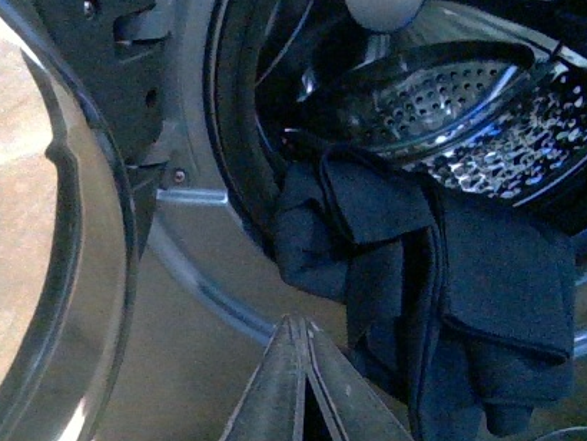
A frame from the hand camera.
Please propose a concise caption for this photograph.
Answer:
Dark blue fabric draped from an open laundry drum
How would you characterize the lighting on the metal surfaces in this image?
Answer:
Dim overall, with bright reflections
What's the distance to the steel drum at (463, 109) from the camera position? Answer in millimetres. No need to be exact. Answer in a sentence.
Answer:
The steel drum at (463, 109) sits 884mm from the camera.
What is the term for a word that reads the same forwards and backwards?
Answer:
Such a word is called a palindrome.
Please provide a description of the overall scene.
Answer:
The photograph shows a close view of the open front of a washing machine or dryer, with a perforated metal drum inside. Dark blue fabric hangs out over the rim of the opening. A dark, pointed gripper extends into view from the bottom edge, and part of a curved rim is visible on the left.
